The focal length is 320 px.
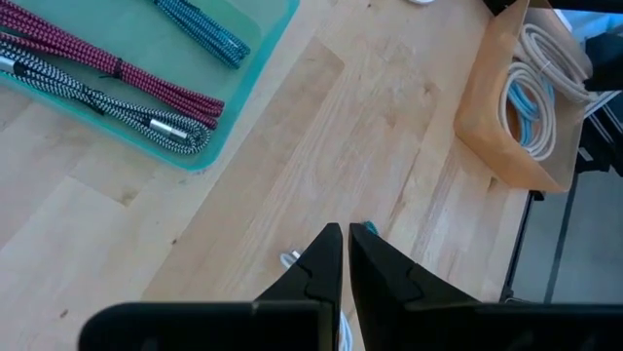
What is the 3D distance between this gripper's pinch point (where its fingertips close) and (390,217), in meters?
0.28

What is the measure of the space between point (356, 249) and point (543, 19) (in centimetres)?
60.5

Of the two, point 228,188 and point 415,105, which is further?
point 415,105

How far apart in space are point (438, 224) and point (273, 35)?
0.30 m

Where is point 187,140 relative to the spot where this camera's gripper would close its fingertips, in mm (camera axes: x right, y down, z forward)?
(-115, -50, 150)

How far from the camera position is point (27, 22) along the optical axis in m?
0.22

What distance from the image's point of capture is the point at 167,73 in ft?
0.89

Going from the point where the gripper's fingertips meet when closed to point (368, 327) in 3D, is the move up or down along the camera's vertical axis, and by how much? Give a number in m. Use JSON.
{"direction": "down", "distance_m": 0.019}

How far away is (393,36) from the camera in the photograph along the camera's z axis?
0.41 m

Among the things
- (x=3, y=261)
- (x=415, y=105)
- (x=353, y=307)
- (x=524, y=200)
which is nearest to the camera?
(x=3, y=261)

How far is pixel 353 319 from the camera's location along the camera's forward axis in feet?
1.10

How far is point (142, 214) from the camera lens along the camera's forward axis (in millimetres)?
254

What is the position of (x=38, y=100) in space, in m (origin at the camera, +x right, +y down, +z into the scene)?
(-0.203, -0.057, 0.229)

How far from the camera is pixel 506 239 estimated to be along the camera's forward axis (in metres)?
0.47

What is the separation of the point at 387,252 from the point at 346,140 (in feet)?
0.92

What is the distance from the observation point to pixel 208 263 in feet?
0.90

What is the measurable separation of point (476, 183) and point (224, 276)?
37.0 centimetres

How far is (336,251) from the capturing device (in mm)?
82

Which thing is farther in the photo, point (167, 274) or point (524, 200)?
point (524, 200)

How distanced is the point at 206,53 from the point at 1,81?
14.7cm

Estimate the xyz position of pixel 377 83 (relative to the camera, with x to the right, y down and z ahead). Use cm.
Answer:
(7.7, -11.7, 38.6)

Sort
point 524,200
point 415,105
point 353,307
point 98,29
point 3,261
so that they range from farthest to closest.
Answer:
1. point 524,200
2. point 415,105
3. point 353,307
4. point 98,29
5. point 3,261

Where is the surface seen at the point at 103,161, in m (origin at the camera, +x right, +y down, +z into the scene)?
(-0.165, -0.013, 0.245)

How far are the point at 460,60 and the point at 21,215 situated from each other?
1.748ft

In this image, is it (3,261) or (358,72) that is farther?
(358,72)

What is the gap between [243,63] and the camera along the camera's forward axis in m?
0.30

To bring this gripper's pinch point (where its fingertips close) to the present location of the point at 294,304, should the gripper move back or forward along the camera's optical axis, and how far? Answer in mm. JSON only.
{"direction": "back", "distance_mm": 74}
